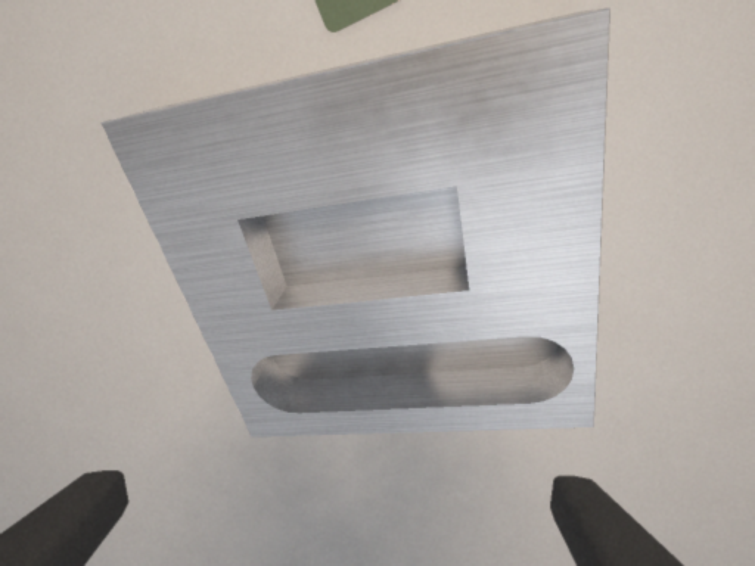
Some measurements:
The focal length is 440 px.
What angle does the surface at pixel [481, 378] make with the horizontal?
90 degrees
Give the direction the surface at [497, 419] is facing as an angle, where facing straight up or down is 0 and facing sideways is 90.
0 degrees
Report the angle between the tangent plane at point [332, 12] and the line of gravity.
90 degrees
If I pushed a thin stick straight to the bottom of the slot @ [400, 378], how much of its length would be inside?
0.02 m
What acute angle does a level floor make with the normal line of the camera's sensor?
59 degrees
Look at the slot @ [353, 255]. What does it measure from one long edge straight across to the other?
0.04 m
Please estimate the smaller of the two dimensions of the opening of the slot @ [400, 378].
0.04 m
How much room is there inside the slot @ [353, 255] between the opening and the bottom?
0.02 m
